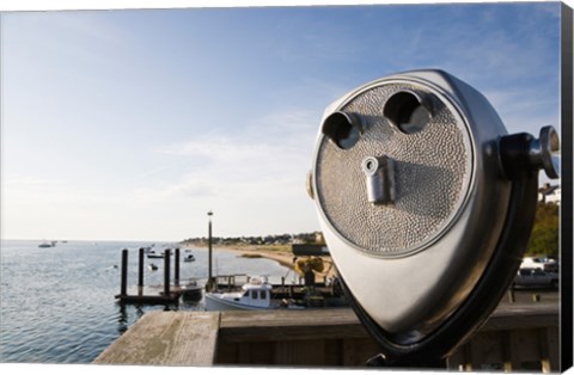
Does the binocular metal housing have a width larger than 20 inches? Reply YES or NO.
NO.
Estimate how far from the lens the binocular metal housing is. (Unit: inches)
43.8 inches.
